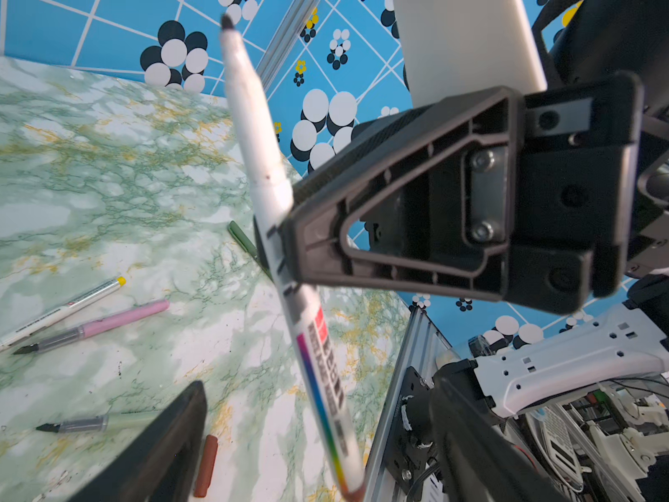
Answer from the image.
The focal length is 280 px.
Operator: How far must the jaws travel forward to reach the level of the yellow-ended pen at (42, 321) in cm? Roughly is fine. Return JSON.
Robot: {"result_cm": 13}
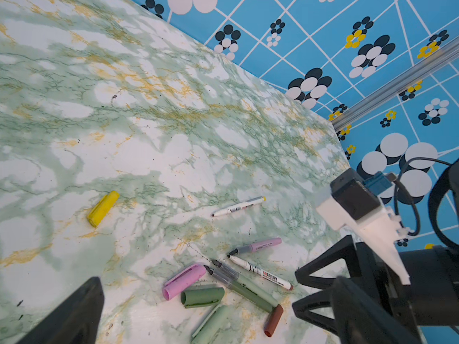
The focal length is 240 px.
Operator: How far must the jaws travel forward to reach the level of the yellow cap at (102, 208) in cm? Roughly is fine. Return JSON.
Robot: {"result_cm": 14}
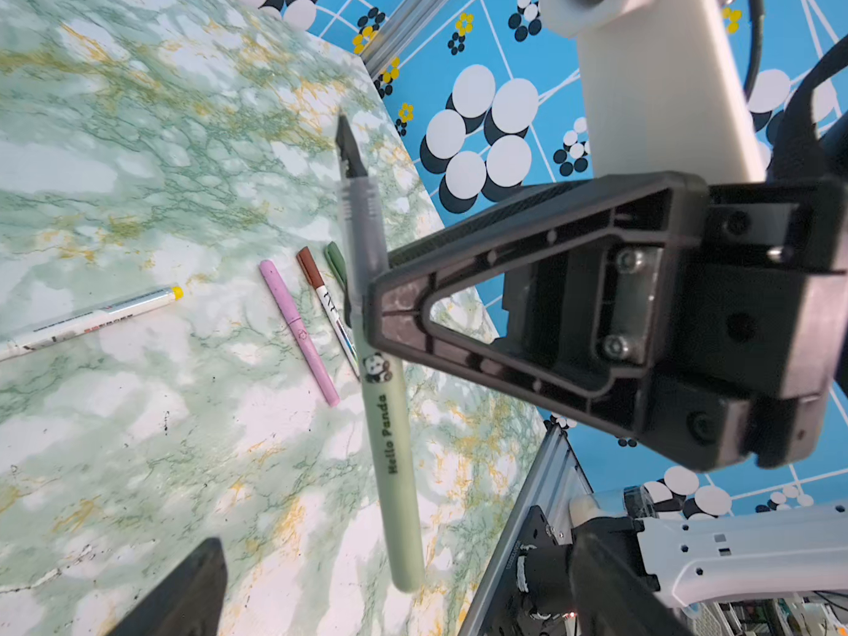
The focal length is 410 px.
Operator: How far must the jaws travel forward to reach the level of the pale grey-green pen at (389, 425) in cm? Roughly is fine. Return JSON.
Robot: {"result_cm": 2}
